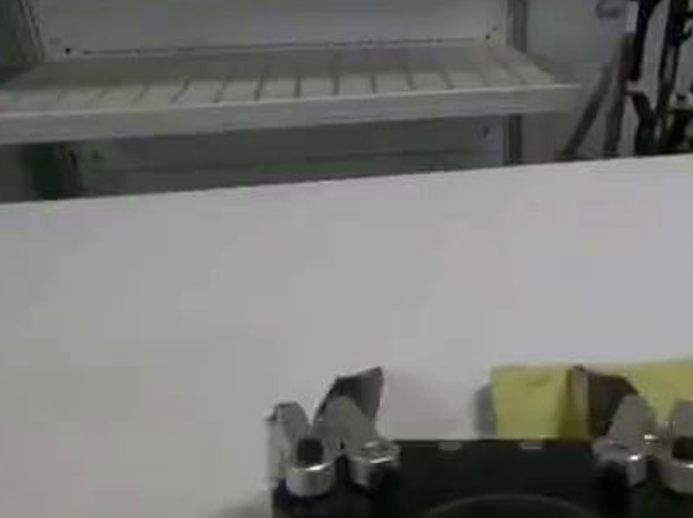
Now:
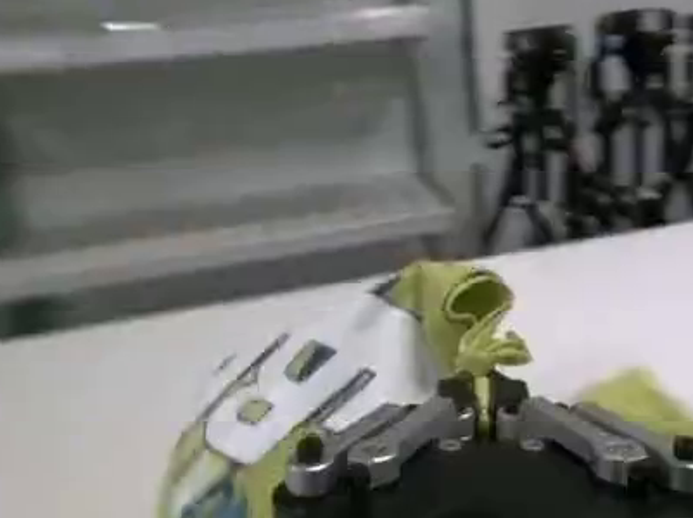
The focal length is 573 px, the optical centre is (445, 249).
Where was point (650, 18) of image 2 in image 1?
out of view
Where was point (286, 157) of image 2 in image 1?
[354, 0]
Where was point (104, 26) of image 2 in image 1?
out of view
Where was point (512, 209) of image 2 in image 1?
[617, 96]
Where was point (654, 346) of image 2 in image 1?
out of view
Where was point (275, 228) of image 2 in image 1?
[346, 87]
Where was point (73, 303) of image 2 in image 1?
[96, 154]
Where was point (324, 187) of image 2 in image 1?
[397, 43]
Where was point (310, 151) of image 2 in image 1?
out of view
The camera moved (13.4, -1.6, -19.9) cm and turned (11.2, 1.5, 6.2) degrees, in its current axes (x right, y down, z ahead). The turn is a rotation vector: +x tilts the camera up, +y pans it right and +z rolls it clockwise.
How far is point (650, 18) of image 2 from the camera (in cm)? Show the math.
In image 1: out of view, so can't triangulate
Depth by eye ≈ 128.2 cm
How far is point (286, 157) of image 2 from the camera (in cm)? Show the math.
In image 1: (354, 0)
Lens distortion: small
Without the rotation = (354, 0) rotated by (-11.2, -1.5, -6.2) degrees = (325, 134)
Shift in x = 325 - 286 = 39 px
Pixels from centre = 325 - 445 = -120 px
Depth = (focal length × move right - pixels from centre × move ahead) / shift = (573 × 13.4 - (-120) × (-19.9)) / 39 = (7678.2 - 2388) / 39 = 5290.2 / 39 = 135.6 cm
